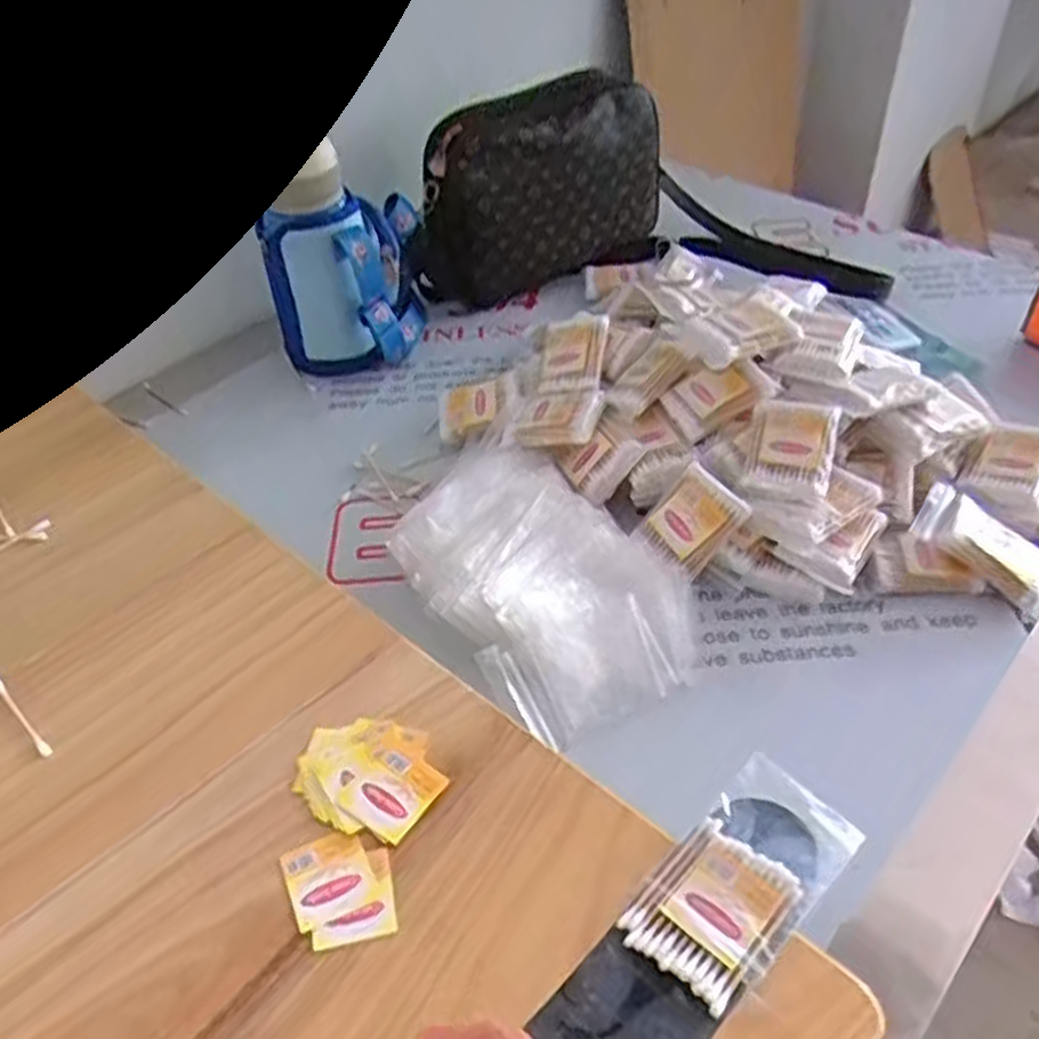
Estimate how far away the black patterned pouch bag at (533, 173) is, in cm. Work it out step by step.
Opposite edges: (423, 188), (659, 188)
Actual span ≈ 24.0 cm
Span in pixels = 659 - 423 = 236 px
Focal length ≈ 900 px
Depth = focal length * actual span / span in pixels = 900 * 24.0 / 236 = 91.5 cm
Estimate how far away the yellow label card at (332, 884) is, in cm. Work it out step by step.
Opposite edges: (288, 896), (369, 863)
Actual span ≈ 4.3 cm
Span in pixels = sqrt((369 - 288)^2 + (896 - 863)^2) = 87 px
Depth = focal length * actual span / span in pixels = 900 * 4.3 / 87 = 44.5 cm
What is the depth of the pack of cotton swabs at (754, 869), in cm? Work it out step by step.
Opposite edges: (807, 788), (663, 972)
Actual span ≈ 11.3 cm
Span in pixels = sqrt((807 - 663)^2 + (972 - 788)^2) = 234 px
Depth = focal length * actual span / span in pixels = 900 * 11.3 / 234 = 43.5 cm
